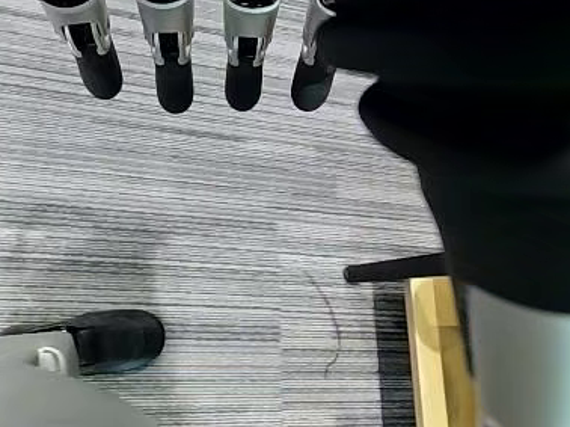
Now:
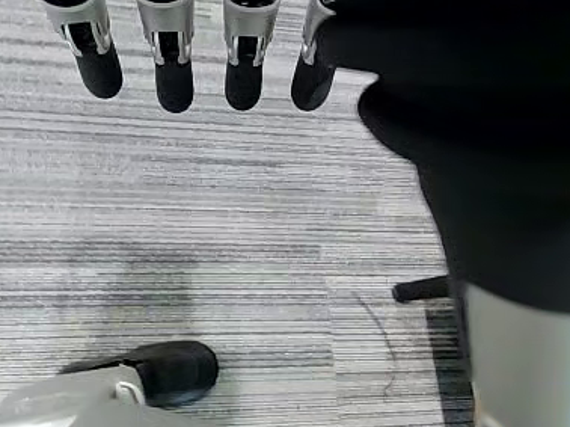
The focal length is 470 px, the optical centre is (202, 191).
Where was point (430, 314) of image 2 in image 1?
[377, 297]
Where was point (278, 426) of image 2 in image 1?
[220, 397]
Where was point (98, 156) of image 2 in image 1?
[54, 114]
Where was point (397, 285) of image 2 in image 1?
[348, 267]
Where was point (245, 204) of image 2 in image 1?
[204, 176]
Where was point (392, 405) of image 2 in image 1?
[333, 381]
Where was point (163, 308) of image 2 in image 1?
[112, 276]
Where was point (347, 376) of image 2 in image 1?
[292, 352]
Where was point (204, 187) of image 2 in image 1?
[163, 156]
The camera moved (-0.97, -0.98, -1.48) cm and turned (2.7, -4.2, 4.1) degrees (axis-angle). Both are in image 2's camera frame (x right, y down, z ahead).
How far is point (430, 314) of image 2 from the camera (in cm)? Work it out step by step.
Same point in image 1: (377, 297)
Lens distortion: small
Without the rotation = (377, 297) rotated by (-2.7, 4.2, -4.1) degrees = (428, 310)
Disparity in y = 310 - 314 = -4 px, too small to triangulate
Estimated depth ≈ 61.2 cm
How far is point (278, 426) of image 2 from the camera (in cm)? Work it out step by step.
Same point in image 1: (220, 397)
Lens distortion: small
Without the rotation = (220, 397) rotated by (-2.7, 4.2, -4.1) degrees = (271, 422)
Disparity in x = 271 - 278 = -7 px, too small to triangulate
Estimated depth ≈ 54.4 cm
